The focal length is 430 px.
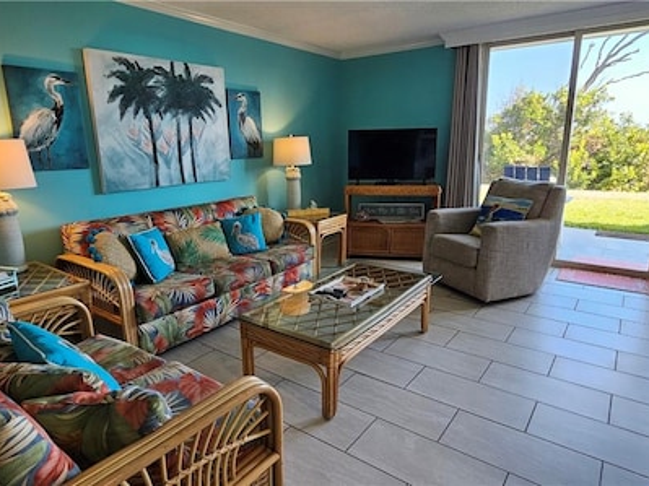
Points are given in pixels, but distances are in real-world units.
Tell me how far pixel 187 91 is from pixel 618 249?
411cm

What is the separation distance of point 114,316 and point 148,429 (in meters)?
1.64

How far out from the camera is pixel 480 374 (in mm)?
2355

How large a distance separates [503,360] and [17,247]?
111 inches

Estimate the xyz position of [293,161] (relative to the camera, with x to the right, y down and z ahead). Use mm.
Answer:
(-298, -762, 4038)

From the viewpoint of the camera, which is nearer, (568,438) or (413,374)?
(568,438)

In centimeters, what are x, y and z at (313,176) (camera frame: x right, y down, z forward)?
(-14, -78, 503)

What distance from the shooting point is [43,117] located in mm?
2585

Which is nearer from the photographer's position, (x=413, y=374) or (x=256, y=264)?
(x=413, y=374)

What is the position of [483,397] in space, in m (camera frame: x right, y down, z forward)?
(0.78, 0.76, 2.15)

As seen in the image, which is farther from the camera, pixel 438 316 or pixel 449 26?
pixel 449 26

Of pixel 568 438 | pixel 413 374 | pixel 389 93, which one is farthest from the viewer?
pixel 389 93

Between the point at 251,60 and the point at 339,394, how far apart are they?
3118 mm

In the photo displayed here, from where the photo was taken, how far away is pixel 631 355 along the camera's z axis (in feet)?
8.44

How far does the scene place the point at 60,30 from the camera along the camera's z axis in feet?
8.64

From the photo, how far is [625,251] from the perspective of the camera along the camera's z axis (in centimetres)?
413

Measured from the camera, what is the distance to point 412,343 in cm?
271

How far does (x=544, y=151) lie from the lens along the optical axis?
13.9 feet

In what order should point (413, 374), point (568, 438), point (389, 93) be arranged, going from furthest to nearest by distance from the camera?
point (389, 93) > point (413, 374) > point (568, 438)

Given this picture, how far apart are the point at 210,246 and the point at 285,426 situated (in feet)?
5.22

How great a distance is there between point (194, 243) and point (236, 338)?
0.76 m

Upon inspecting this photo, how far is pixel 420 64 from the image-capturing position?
15.3ft

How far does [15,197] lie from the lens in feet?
8.31
